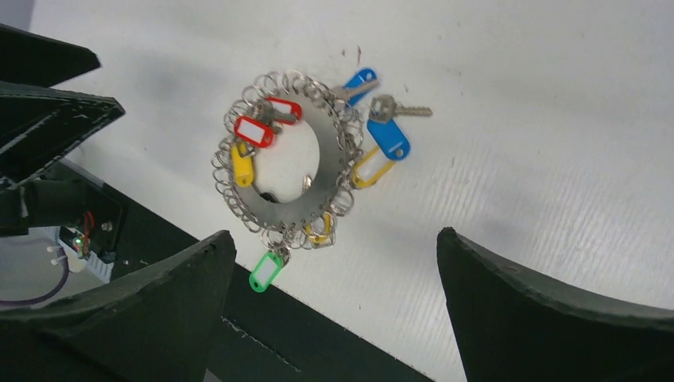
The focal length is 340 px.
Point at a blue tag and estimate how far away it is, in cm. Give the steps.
Location: (392, 141)
Edge pixels: (378, 122), (403, 157)
Apparent span = √((403 - 378)² + (157 - 122)²) = 43 px
True span ≈ 3.7 cm
Distance from the camera = focal length × true span / apparent span = 340 × 3.7 / 43 = 29.3 cm
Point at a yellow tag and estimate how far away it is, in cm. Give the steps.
Location: (242, 163)
Edge pixels: (239, 143), (246, 186)
Apparent span = √((246 - 239)² + (186 - 143)²) = 44 px
True span ≈ 4.4 cm
Distance from the camera = focal length × true span / apparent span = 340 × 4.4 / 44 = 34.0 cm
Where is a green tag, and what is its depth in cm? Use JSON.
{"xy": [270, 266], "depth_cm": 33.9}
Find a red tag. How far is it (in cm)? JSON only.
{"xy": [256, 133], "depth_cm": 33.8}
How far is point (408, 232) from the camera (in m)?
0.28
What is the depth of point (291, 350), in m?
0.33
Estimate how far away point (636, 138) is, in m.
0.22
